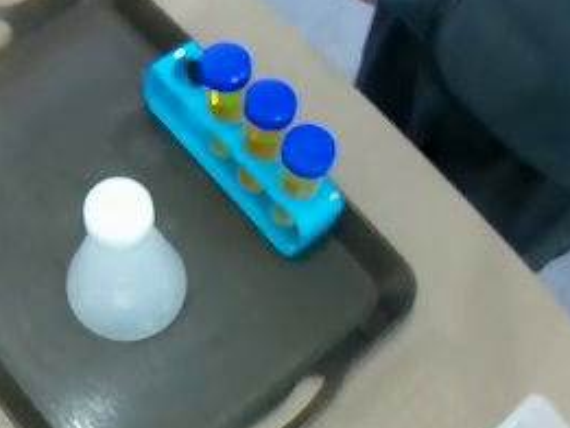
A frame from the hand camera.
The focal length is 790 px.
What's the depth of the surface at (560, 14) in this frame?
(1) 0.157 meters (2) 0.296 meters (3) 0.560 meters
3

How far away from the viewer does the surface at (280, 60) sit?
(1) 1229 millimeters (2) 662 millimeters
2

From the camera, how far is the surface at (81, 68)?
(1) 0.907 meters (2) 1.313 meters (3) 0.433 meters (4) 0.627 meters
4

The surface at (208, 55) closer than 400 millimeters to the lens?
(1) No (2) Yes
1

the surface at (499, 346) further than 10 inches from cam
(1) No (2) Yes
2

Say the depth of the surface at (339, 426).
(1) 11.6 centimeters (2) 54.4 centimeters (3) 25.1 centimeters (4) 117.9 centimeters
2

